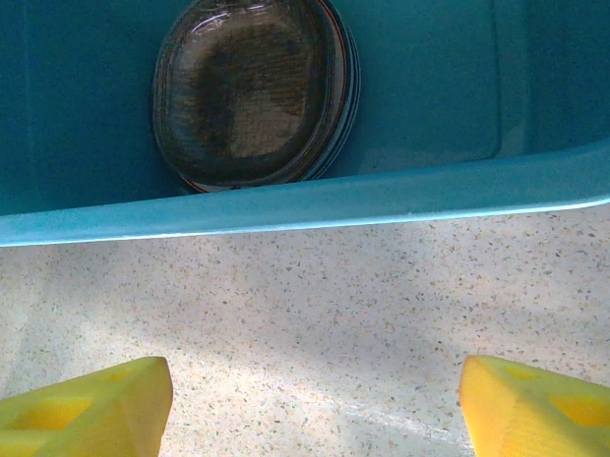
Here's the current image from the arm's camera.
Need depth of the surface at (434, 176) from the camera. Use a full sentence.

From the viewpoint of this photo, the surface at (434, 176) is 0.101 meters away.

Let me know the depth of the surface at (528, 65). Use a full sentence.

The surface at (528, 65) has a depth from the camera of 0.247 meters.

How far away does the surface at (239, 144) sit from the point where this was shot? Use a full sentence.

The camera sees the surface at (239, 144) at a depth of 0.291 meters.

